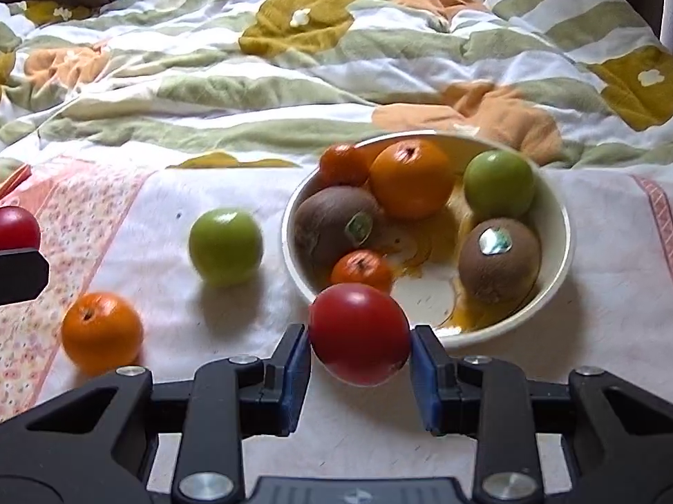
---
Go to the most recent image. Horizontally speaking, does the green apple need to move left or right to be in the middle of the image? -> Right
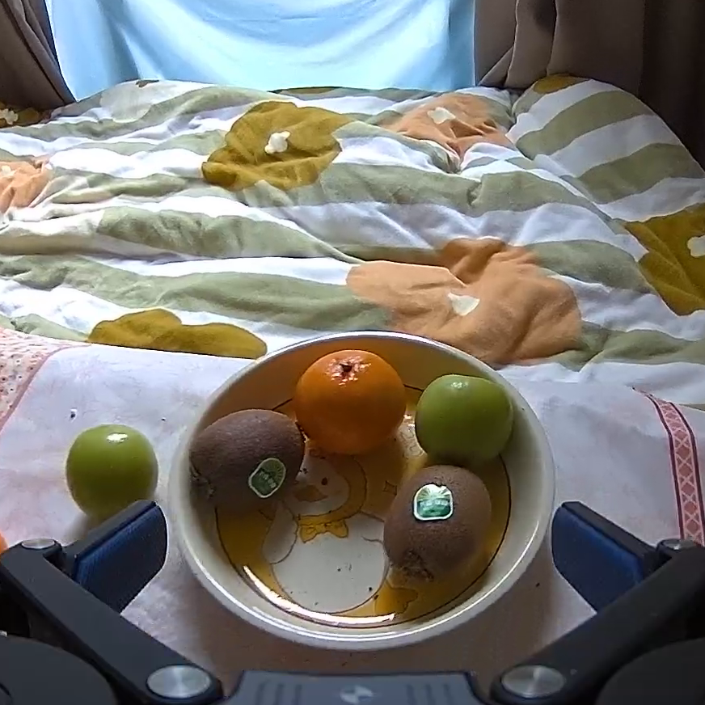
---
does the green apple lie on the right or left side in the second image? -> Right
